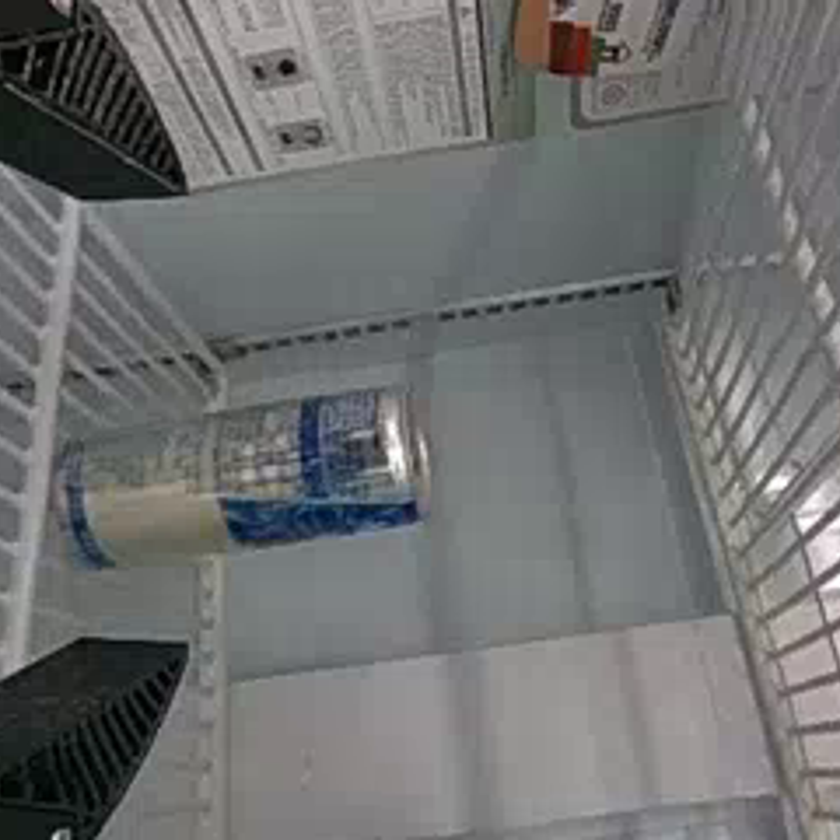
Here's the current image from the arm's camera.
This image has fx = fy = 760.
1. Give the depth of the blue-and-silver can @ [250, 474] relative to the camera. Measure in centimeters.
26.3
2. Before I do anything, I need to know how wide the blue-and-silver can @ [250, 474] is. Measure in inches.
1.9
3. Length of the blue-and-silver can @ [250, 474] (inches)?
5.1
